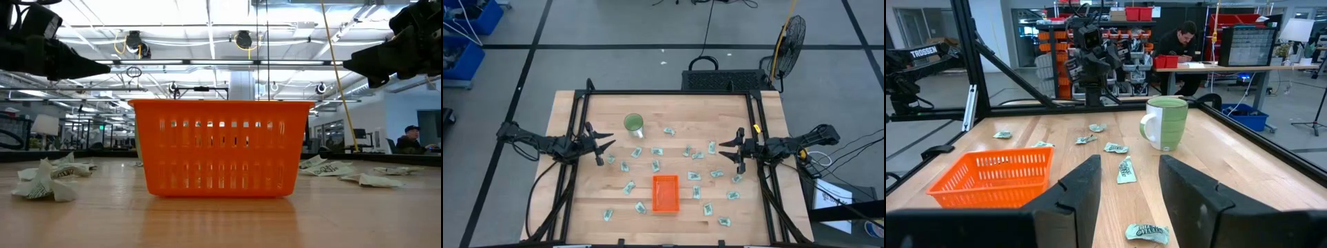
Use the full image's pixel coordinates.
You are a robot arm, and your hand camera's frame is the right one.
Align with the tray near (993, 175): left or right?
left
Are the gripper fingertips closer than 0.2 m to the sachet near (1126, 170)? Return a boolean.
false
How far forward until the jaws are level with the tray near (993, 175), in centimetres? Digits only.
23.8
